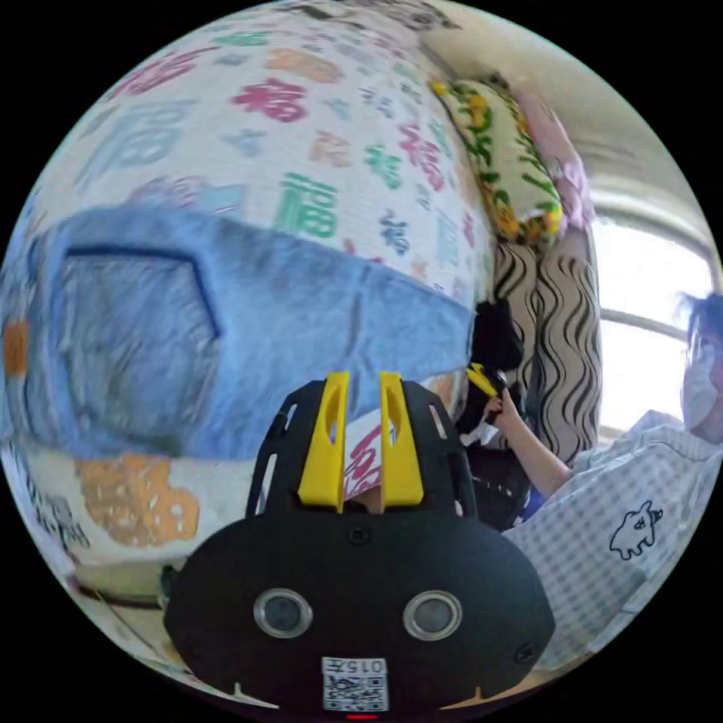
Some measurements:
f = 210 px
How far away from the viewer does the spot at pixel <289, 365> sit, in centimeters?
28.1 cm

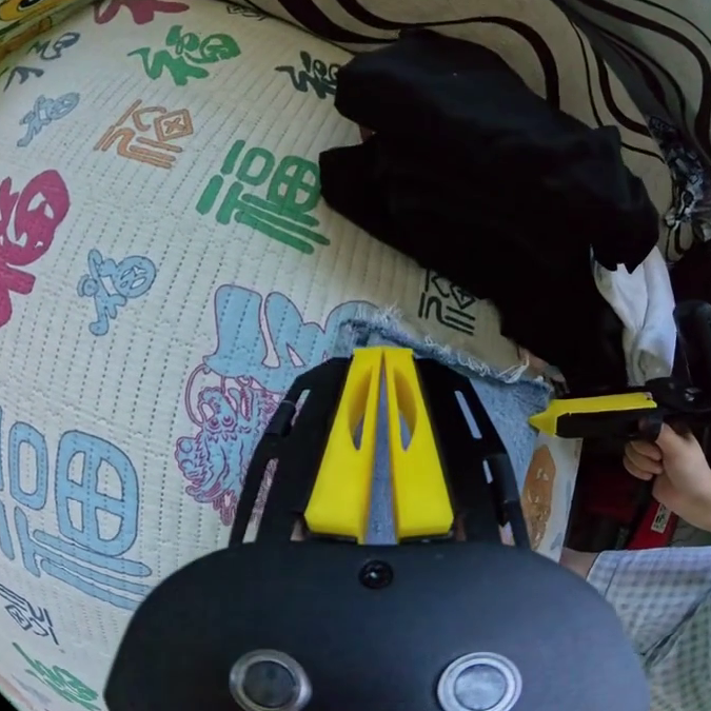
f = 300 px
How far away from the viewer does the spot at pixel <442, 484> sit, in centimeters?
6.9 cm

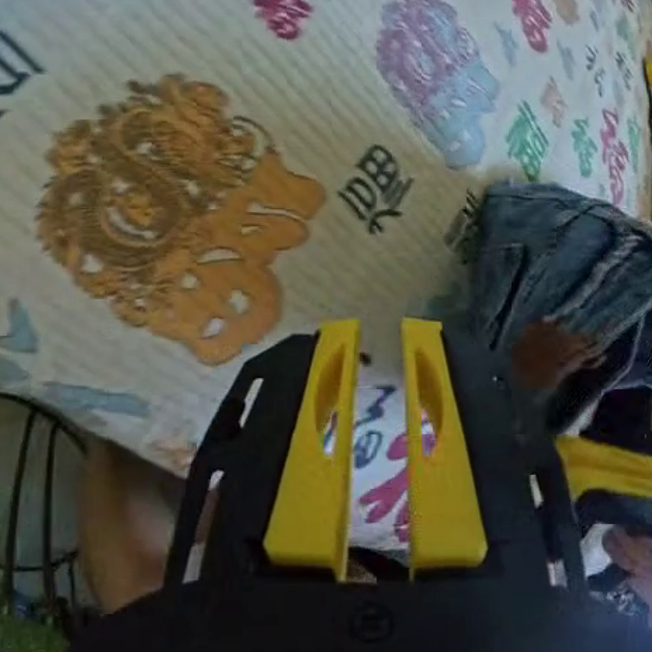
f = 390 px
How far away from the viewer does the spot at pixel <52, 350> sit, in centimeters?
22.7 cm

